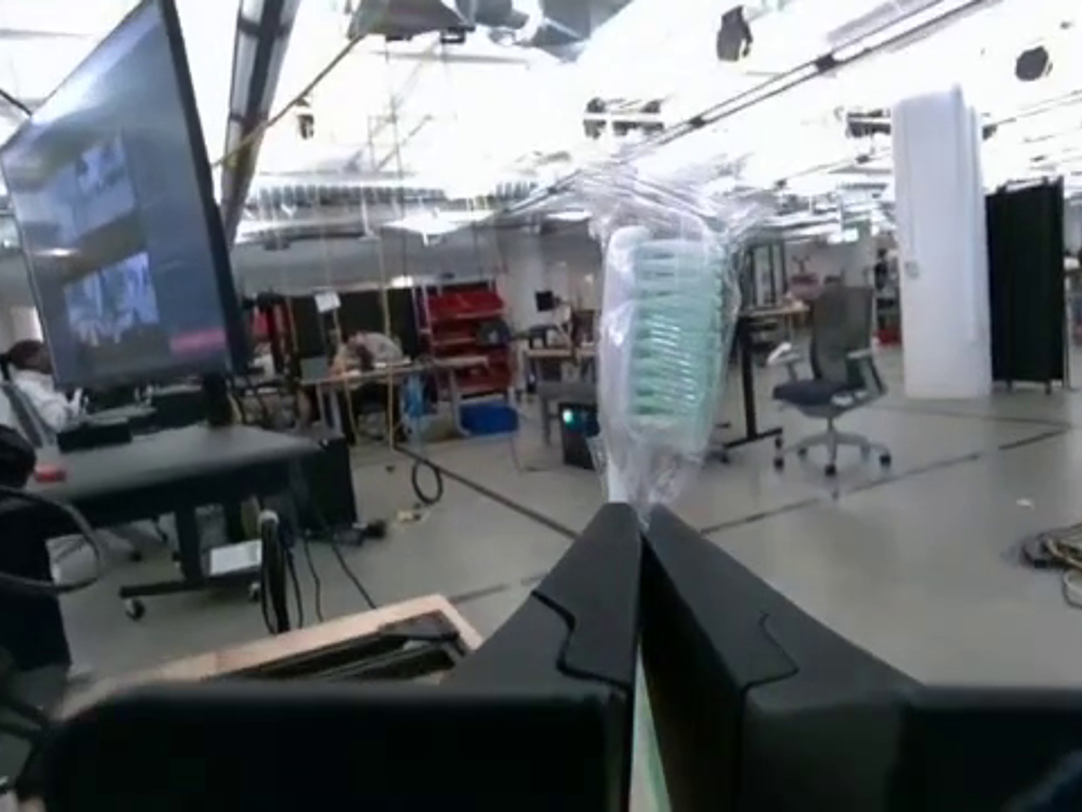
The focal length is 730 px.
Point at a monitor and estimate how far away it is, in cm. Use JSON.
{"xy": [109, 215], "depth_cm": 97.9}
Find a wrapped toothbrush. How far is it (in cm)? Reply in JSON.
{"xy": [663, 337], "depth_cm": 9.8}
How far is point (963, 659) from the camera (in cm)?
214.9
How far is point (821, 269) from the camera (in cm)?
552.5
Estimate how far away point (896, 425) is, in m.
5.187
